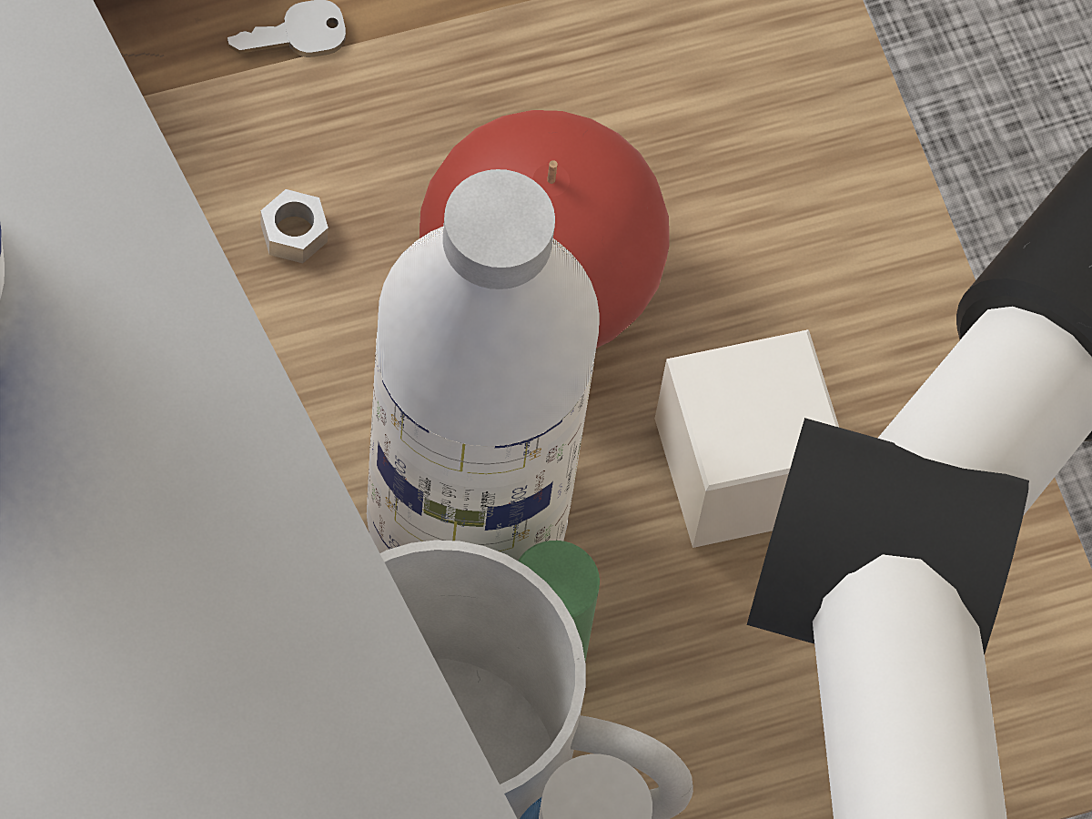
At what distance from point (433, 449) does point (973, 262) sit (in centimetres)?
123.9

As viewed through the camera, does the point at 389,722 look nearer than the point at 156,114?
Yes

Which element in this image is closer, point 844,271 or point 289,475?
point 289,475

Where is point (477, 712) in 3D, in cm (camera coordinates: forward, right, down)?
(131.7, -2.1, 9.2)

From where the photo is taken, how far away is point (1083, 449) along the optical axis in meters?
2.399

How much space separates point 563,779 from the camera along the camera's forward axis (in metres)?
1.167

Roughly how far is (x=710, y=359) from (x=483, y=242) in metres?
0.174

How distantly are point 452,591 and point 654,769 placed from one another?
3.31 inches

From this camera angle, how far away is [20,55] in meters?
1.014

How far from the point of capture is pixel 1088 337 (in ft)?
3.482

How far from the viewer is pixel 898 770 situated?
983 mm

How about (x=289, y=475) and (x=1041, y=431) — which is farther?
(x=1041, y=431)

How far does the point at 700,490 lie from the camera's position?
1317 millimetres

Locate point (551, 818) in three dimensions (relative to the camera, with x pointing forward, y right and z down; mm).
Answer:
(1162, 2, 110)

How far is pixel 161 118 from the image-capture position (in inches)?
55.21

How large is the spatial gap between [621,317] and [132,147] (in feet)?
1.156

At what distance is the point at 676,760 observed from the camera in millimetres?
1246

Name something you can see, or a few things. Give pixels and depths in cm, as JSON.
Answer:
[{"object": "bottle", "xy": [481, 376], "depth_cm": 120.3}, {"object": "key", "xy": [298, 31], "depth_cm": 141.5}]
